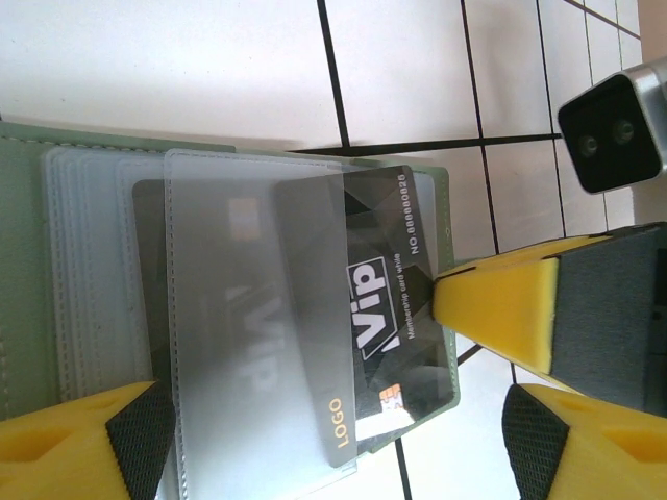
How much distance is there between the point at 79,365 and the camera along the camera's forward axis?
0.289ft

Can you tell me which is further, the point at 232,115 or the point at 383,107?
the point at 383,107

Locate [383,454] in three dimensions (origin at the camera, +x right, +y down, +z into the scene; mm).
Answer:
(20, 77, 156)

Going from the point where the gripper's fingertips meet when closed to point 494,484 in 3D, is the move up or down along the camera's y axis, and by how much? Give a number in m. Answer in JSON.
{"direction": "down", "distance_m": 0.086}

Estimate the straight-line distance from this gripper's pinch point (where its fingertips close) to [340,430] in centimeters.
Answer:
3.5

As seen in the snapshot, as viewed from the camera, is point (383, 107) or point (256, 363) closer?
point (256, 363)

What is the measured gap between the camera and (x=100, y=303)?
3.49 inches

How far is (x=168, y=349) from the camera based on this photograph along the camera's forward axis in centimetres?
9.8

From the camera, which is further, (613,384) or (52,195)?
(613,384)

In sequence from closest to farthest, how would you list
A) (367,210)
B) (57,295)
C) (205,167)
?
(57,295)
(205,167)
(367,210)

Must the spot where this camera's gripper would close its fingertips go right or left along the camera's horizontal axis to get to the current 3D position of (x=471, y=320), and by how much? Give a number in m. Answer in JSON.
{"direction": "right", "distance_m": 0.045}

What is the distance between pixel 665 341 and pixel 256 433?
126 mm

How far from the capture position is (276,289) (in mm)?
114

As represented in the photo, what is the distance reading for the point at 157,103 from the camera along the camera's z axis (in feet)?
0.345

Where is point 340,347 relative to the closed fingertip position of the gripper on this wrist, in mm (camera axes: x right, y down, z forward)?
(1, -6, 30)

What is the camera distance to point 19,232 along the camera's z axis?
0.082 m

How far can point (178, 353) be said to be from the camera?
0.324ft

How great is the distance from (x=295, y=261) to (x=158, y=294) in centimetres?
3.7

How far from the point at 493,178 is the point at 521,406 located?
0.160 metres

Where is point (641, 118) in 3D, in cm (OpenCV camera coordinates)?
(11.3, -4.9, 14.8)

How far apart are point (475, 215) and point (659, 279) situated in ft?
0.295

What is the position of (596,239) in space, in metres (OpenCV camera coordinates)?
(0.090, -0.005, 0.139)

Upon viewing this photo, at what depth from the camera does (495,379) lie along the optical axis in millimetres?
216

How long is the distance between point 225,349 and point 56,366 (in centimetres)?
3.6

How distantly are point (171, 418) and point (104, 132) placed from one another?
69 mm

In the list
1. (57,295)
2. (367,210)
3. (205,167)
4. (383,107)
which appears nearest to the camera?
(57,295)

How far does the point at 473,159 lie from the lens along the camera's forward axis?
0.680 ft
